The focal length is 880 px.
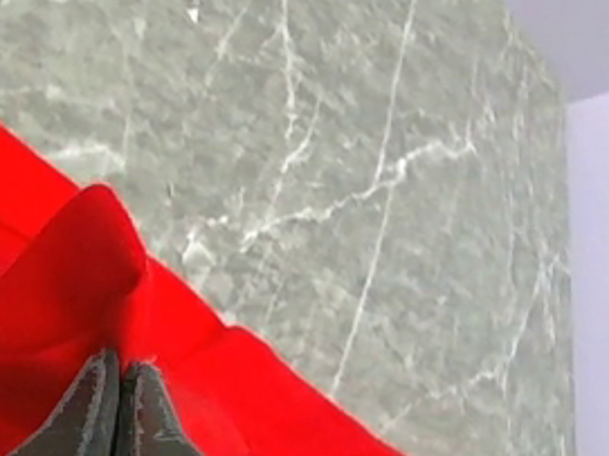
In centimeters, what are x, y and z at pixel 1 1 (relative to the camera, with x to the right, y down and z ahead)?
(-12.5, -9.4, 35.4)

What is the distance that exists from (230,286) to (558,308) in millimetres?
527

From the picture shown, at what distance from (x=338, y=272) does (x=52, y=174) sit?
250mm

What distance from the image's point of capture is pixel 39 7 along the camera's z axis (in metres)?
0.37

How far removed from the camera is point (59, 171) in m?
0.36

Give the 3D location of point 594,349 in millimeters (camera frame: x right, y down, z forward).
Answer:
(285, 123, 926)

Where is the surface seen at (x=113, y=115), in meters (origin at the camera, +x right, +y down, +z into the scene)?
(-0.088, -0.052, 0.400)

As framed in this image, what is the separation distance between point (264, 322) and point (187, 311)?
0.236 ft

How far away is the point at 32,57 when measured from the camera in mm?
363

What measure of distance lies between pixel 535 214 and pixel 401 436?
0.37m

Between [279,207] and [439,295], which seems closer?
[279,207]

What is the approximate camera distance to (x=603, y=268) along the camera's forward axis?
0.96m

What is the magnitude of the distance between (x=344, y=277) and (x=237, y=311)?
11.6 centimetres

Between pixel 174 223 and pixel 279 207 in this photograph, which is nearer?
pixel 174 223

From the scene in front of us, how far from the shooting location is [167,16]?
1.469ft

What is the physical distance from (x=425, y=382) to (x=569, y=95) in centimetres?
53.3

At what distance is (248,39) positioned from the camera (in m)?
0.51

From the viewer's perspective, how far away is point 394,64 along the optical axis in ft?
2.19

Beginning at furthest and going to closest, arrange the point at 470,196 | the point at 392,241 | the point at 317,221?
the point at 470,196
the point at 392,241
the point at 317,221

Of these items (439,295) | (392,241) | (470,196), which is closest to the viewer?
(392,241)

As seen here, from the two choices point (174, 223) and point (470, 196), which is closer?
point (174, 223)

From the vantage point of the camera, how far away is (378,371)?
572 mm

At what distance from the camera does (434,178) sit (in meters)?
0.70
